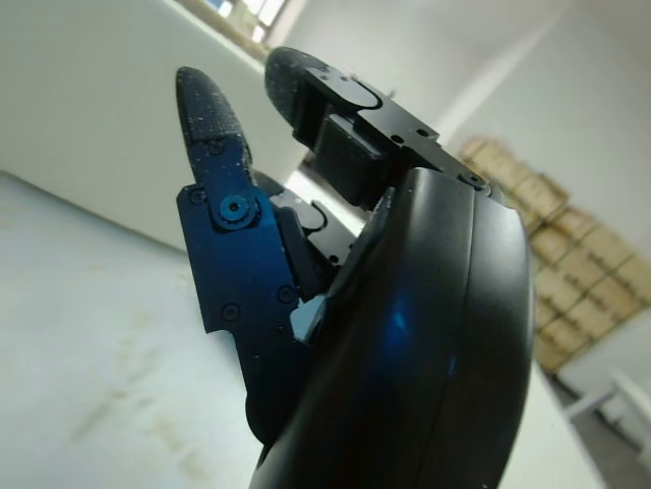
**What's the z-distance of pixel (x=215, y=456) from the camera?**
5.4 inches

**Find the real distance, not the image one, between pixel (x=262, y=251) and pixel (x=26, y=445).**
4.8 inches

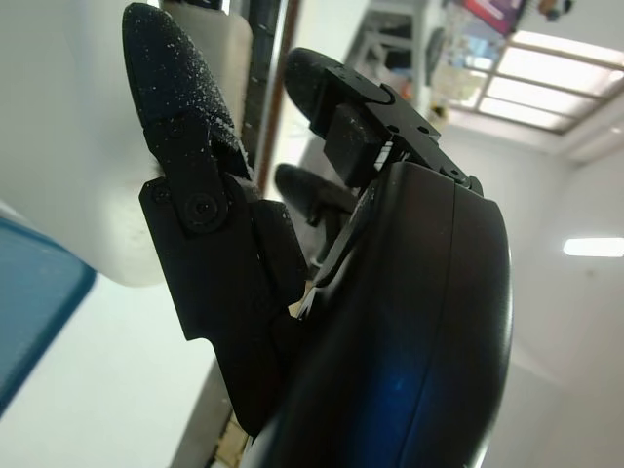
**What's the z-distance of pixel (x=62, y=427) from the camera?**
12.9 inches

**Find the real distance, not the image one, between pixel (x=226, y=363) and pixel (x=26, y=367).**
12.9 inches

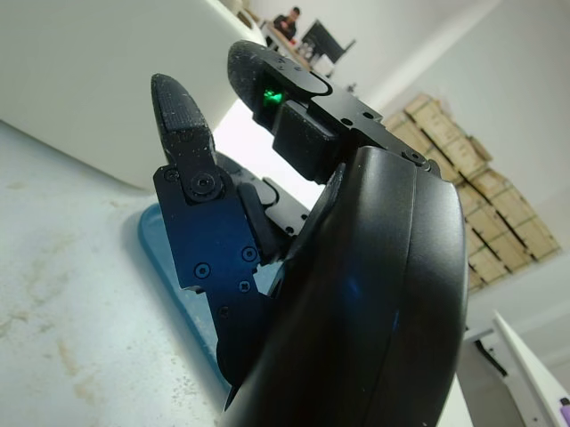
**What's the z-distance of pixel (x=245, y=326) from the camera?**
2.7 inches

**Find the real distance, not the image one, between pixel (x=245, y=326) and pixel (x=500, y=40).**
119.8 inches

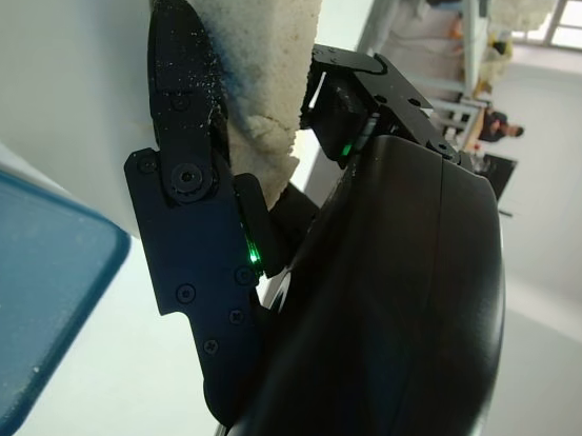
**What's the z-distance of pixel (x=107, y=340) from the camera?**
13.6 inches

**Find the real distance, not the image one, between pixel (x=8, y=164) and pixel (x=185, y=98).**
8.6 inches

